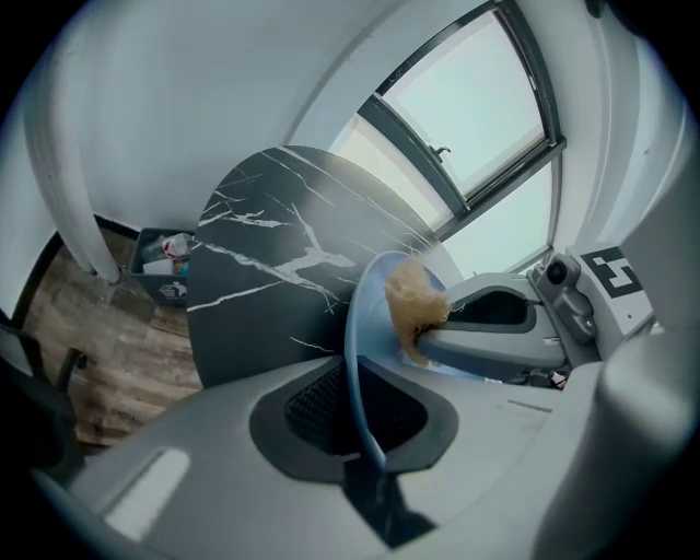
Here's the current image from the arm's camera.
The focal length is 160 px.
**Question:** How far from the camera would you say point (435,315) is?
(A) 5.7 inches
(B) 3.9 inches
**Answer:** B

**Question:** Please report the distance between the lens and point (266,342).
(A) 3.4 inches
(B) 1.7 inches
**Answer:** A

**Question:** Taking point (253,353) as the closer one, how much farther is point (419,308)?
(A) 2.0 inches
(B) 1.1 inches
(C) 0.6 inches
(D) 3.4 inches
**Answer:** B

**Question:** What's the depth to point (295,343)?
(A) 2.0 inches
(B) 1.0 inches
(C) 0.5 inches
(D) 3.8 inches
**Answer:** D

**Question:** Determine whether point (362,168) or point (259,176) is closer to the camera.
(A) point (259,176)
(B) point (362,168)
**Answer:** A

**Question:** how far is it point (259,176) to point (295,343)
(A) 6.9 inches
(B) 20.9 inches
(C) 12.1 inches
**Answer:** A

